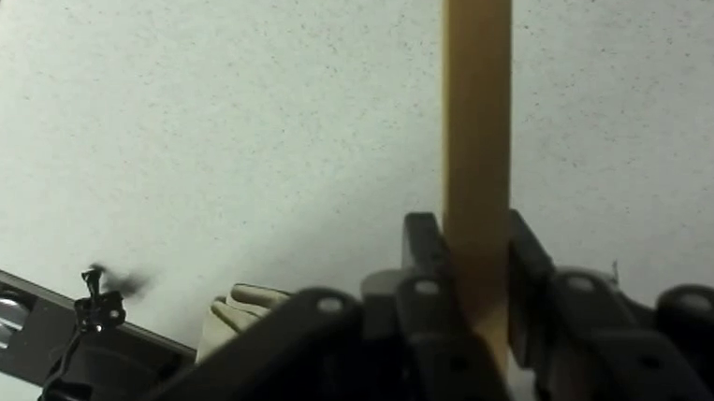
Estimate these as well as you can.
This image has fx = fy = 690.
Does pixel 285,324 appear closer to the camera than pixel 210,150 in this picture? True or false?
true

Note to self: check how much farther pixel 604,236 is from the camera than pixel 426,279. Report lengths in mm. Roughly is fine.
386

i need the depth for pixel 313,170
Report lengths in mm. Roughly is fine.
497

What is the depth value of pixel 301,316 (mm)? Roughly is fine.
118

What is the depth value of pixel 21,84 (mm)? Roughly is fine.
462

